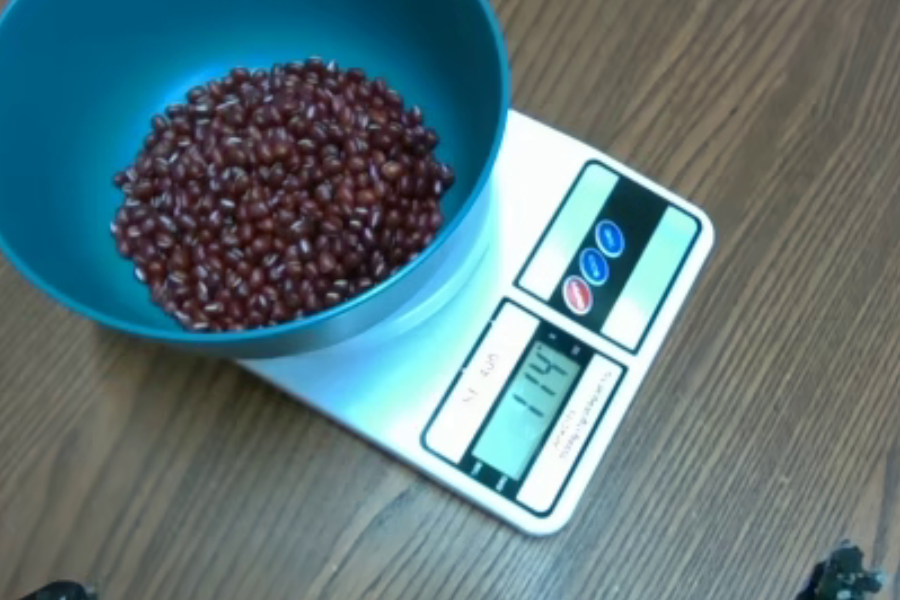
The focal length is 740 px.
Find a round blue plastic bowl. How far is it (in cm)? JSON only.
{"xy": [120, 30], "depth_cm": 26.5}
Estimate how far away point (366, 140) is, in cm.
27.3
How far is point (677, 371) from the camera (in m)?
0.299
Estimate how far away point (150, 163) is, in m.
0.275
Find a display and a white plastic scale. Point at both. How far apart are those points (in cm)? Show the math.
Display: at (546, 375), depth ≈ 28.0 cm
White plastic scale: at (486, 384), depth ≈ 27.7 cm
Gap in the image plane ≈ 2.4 cm
Depth gap = 28.0 - 27.7 = 0.3 cm
Total distance = √(gap in the image plane² + depth gap²) = √(2.4² + 0.3²) = 2.4 cm
